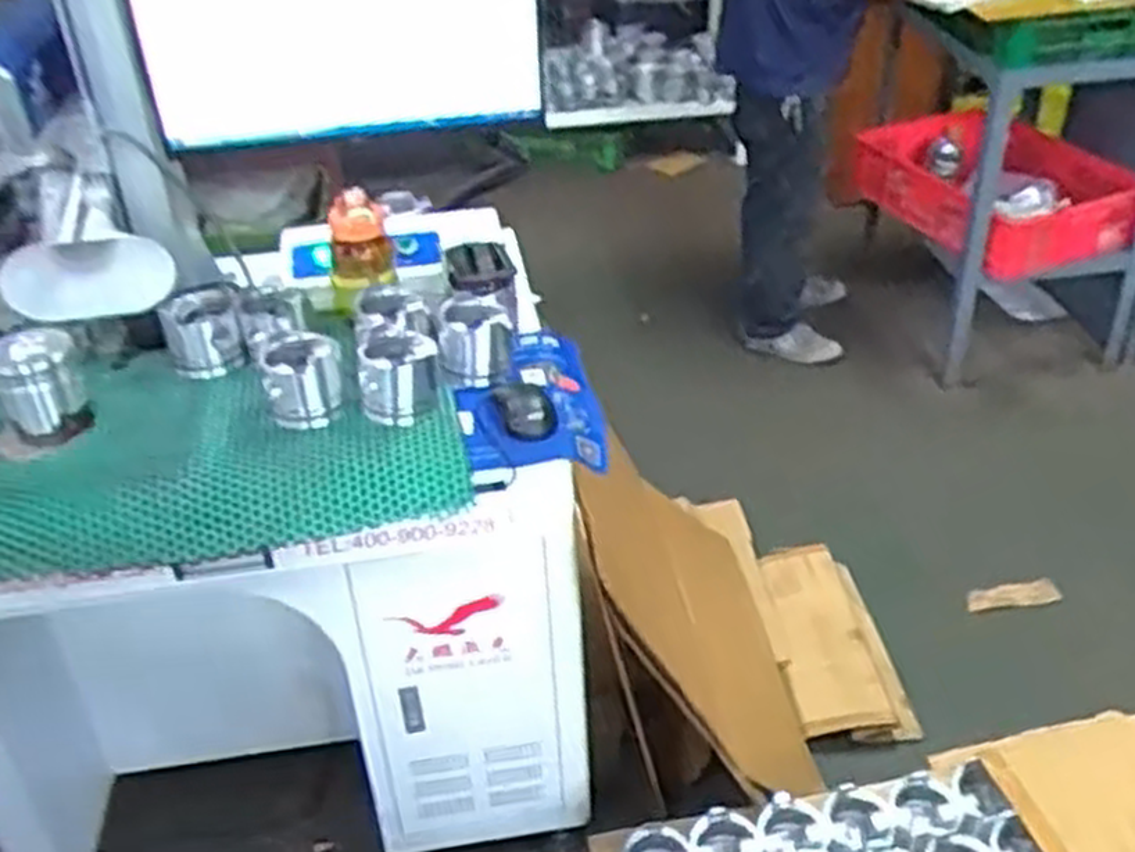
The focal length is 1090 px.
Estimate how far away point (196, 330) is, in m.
1.354
